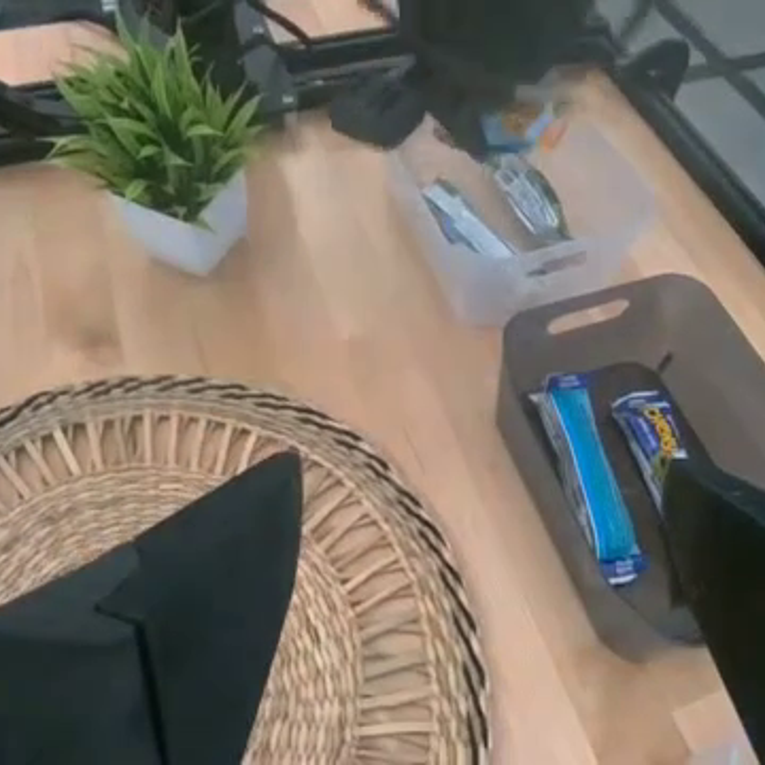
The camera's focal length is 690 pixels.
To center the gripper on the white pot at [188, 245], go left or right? Left.
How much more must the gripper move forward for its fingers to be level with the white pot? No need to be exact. About 37 cm.
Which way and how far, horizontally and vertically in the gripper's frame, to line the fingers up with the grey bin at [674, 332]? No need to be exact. Right 16 cm, then down 7 cm.
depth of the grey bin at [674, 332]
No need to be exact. About 45 cm.
